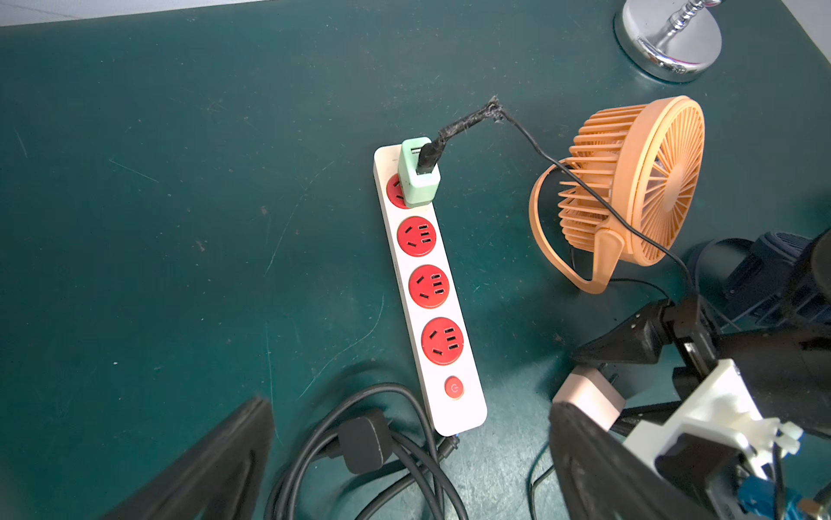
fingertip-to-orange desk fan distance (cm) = 23.2
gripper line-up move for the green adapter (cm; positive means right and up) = [0.7, 2.8]
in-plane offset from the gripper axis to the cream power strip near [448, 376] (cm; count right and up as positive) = [3.0, -10.2]
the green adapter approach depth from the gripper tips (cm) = 16.6
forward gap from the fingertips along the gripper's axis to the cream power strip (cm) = 10.6
